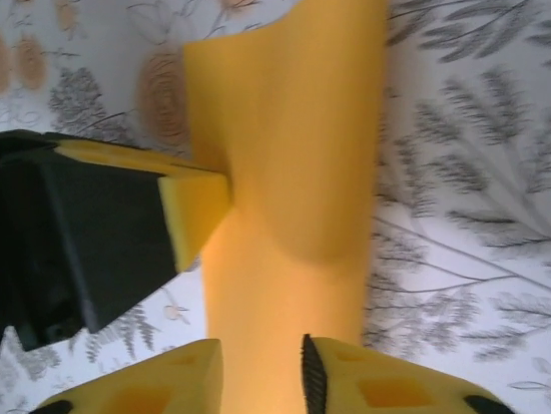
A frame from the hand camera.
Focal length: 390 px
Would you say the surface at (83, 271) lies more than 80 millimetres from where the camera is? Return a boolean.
True

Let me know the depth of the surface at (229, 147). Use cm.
15.6 centimetres

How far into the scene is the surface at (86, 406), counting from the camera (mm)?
60 millimetres

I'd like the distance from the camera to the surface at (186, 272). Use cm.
18.5 centimetres

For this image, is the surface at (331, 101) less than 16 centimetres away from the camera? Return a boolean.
True

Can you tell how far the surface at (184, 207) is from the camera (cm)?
13.0 centimetres

